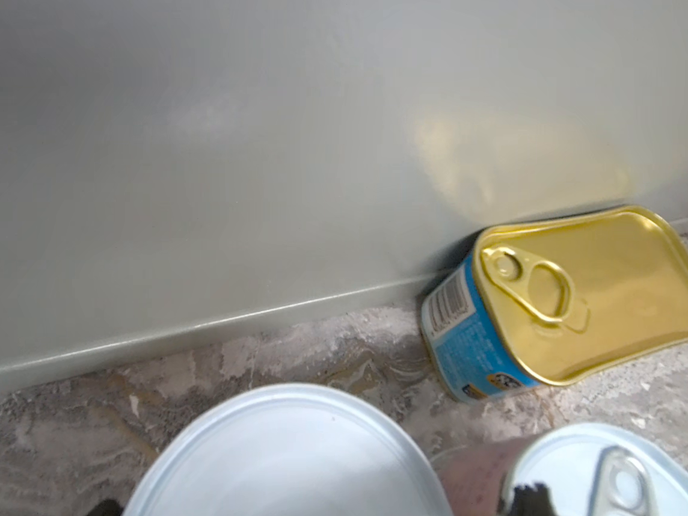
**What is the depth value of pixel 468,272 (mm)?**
Its depth is about 149 millimetres.

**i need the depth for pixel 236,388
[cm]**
Somewhere near 14.9 centimetres.

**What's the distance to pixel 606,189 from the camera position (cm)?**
Depth: 15.9 centimetres.

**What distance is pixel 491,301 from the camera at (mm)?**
137 millimetres from the camera.

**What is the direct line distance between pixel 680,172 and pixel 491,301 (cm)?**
Estimated: 9.8 centimetres.

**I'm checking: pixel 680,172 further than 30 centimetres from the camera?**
No.

